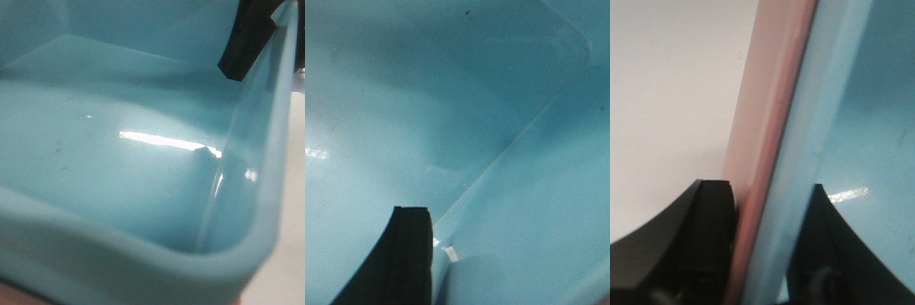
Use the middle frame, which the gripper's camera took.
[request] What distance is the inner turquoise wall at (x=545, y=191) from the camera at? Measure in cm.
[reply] 9.1 centimeters.
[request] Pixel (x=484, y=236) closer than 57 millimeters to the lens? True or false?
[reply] False.
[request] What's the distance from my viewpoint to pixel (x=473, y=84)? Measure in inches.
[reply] 5.4 inches.
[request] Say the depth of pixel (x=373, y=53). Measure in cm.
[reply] 13.2 centimeters.
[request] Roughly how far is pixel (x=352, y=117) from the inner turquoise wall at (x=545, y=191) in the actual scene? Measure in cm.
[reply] 9.3 centimeters.
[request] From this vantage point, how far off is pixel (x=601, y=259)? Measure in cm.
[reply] 5.9 centimeters.
